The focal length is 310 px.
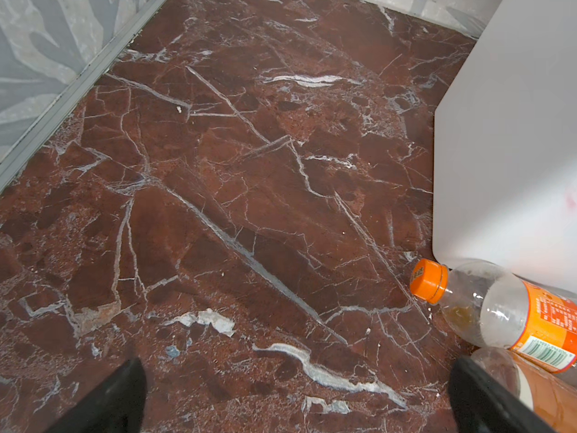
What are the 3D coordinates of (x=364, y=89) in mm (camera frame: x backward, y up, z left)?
(-377, 150, -96)

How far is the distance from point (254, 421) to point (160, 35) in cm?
40.5

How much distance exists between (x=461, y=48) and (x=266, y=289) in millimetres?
423

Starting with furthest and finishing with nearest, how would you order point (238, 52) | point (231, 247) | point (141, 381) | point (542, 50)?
point (238, 52), point (231, 247), point (542, 50), point (141, 381)

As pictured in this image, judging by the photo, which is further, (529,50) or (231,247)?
(231,247)

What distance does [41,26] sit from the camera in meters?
0.341

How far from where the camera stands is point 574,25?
0.551 feet

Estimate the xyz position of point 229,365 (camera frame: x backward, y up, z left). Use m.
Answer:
(-0.245, -0.107, 0.045)

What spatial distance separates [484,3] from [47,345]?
2.122ft

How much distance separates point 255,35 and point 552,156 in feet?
1.166

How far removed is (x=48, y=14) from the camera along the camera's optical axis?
0.345 meters

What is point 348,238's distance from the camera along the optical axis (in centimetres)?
29.5

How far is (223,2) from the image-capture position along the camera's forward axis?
41.8 cm

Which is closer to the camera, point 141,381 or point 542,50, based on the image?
point 141,381

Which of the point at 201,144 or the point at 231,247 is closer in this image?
the point at 231,247

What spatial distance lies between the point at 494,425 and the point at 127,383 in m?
0.095

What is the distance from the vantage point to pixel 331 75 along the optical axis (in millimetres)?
381

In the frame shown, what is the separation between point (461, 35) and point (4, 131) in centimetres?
60.0

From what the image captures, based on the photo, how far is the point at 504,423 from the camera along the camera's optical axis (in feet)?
0.233

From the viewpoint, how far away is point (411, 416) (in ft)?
0.791

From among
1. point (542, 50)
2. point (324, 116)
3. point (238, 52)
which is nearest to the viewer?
point (542, 50)

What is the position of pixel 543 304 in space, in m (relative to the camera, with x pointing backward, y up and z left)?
(-0.222, -0.060, -0.187)

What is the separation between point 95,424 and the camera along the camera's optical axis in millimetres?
75
